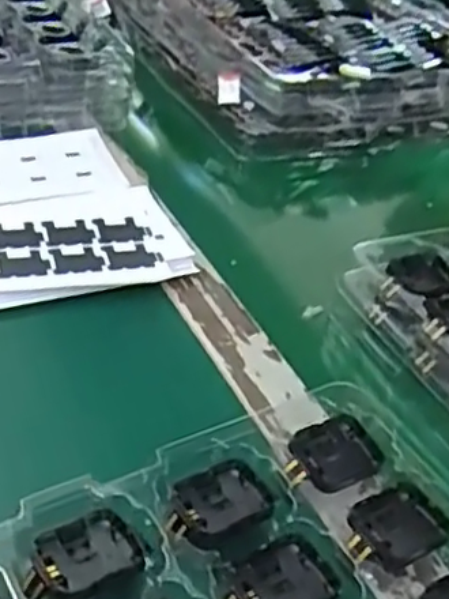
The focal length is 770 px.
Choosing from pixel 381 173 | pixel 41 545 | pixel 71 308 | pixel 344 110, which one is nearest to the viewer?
pixel 41 545

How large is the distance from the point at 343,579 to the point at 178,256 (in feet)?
0.821

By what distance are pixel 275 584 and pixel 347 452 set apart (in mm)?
86

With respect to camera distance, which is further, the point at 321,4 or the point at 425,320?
the point at 321,4

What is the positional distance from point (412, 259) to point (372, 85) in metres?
0.245

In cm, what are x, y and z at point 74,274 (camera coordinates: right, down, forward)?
(-8.9, -1.5, 45.8)

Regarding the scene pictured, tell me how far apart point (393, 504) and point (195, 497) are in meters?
0.093

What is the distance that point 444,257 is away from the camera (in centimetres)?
51.3

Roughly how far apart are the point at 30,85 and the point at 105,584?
0.410 m

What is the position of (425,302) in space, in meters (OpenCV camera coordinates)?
(0.116, 0.002, 0.456)

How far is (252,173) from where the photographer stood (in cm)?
68.2

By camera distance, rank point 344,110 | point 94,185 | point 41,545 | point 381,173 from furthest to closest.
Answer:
point 381,173 → point 344,110 → point 94,185 → point 41,545

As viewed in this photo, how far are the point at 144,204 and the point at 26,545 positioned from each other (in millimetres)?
288

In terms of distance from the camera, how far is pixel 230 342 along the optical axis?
0.450m

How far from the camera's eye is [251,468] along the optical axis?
1.148ft

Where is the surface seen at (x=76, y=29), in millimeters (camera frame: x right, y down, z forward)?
(-130, -236, 687)

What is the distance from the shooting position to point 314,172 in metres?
0.705

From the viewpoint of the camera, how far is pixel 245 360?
442mm

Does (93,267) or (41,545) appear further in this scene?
(93,267)

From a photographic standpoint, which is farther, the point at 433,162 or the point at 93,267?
the point at 433,162

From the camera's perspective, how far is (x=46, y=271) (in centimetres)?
46.0

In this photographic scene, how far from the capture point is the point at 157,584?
296mm

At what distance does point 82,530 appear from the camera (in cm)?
31.5
